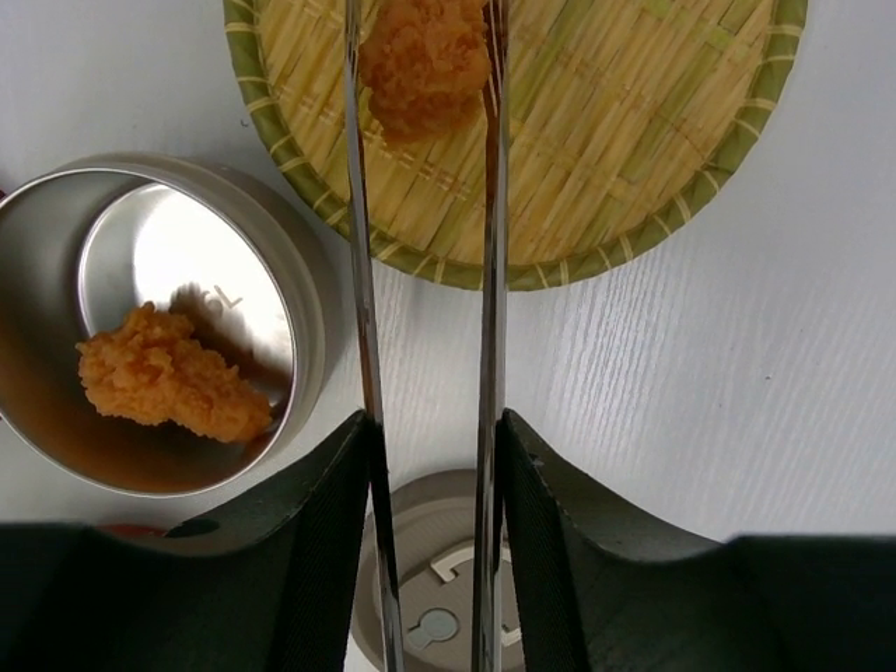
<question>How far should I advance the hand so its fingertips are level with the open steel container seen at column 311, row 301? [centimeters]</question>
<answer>4.2 cm.</answer>
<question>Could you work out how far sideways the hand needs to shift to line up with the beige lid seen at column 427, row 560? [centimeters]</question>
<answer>0.5 cm to the left.</answer>
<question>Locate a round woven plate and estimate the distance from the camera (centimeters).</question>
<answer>column 630, row 140, 18.4 cm</answer>
